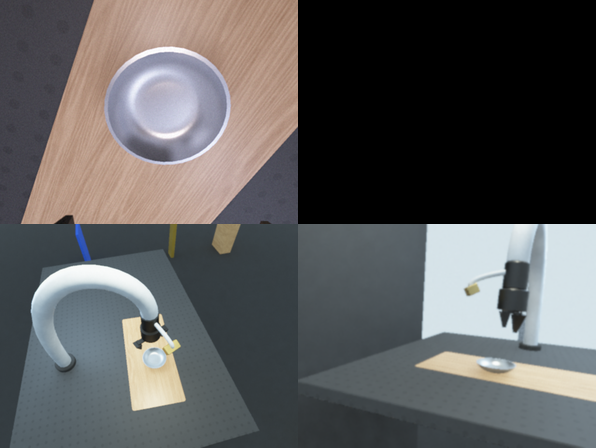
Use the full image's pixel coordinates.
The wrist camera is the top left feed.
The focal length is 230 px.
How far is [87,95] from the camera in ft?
0.705

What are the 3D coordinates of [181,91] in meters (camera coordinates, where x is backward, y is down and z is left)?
(-0.206, -0.018, -0.030)

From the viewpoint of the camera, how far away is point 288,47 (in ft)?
0.630

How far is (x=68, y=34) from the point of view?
195 mm

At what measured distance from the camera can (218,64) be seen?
200mm

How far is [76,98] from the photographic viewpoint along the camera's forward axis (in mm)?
216

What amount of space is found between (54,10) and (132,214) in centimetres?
23.3

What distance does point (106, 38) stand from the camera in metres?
0.195

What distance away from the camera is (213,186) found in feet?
0.830

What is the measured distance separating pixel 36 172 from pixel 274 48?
0.890ft

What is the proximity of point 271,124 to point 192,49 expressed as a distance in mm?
109

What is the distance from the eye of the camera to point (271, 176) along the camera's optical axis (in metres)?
0.246

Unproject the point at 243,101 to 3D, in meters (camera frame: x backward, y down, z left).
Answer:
(-0.212, -0.010, -0.090)

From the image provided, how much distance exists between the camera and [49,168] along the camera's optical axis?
25.0 cm

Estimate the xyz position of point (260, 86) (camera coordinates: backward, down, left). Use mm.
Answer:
(-206, -23, -102)
